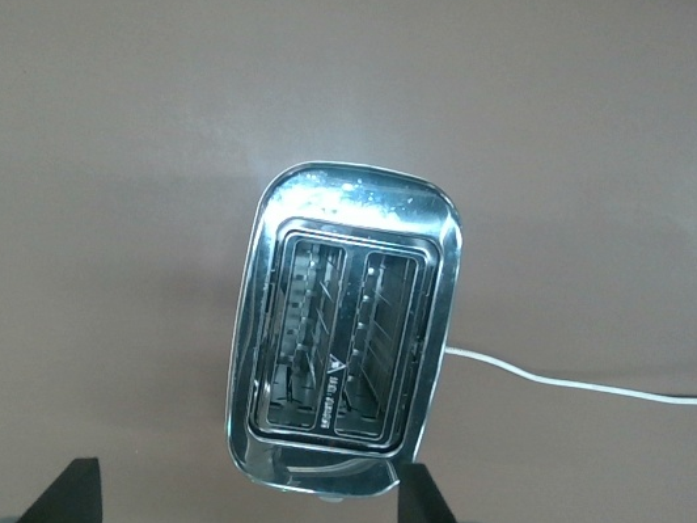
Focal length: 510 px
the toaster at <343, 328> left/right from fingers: 5.4 cm right
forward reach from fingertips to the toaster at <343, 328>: 20.9 cm
